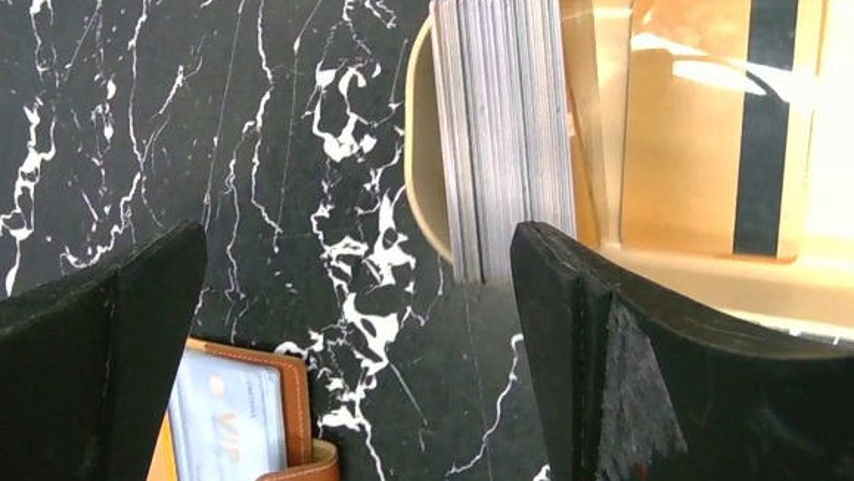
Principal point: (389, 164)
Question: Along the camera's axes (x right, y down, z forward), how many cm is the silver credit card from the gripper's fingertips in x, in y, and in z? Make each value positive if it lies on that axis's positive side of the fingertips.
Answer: (-7.1, 10.1, 13.1)

